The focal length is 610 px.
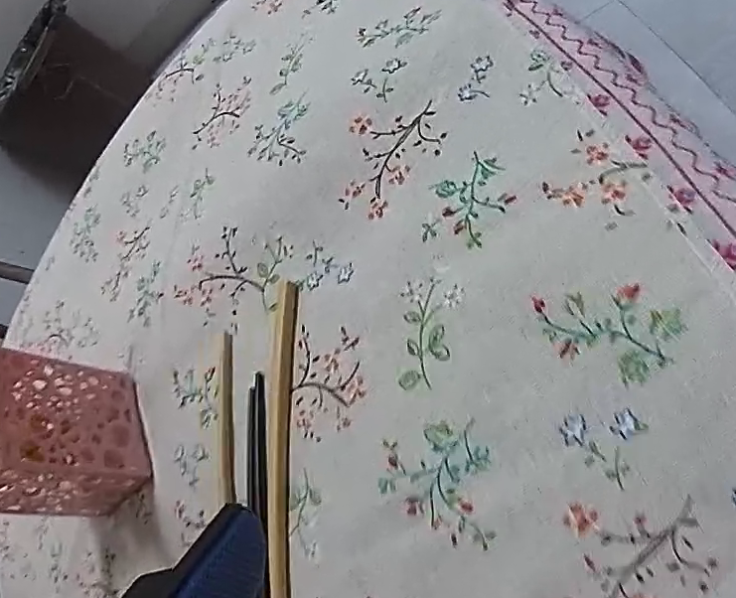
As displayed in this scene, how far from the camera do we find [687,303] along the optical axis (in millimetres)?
169

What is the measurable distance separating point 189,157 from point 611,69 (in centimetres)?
26.7

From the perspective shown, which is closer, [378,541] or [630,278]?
[630,278]

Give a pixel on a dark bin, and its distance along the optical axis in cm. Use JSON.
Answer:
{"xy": [56, 81], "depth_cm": 86.3}

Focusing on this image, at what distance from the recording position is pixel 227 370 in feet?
1.005

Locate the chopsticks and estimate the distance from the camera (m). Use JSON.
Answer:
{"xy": [279, 479], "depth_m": 0.262}

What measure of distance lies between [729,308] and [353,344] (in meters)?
0.151

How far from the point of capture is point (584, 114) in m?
0.219

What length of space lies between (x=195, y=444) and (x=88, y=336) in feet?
0.498

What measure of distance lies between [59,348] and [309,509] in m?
0.291

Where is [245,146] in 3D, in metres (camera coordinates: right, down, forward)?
(-0.073, -0.087, 0.342)

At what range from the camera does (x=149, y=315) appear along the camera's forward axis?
0.356 m

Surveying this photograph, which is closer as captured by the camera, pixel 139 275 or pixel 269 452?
pixel 269 452

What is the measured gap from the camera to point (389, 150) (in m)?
0.276

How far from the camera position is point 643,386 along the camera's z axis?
17.4cm

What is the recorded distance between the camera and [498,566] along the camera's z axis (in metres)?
0.190

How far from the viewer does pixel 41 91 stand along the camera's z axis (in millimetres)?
853

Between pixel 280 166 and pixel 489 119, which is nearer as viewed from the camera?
pixel 489 119

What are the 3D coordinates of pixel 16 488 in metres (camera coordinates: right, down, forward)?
(-0.192, 0.092, 0.275)
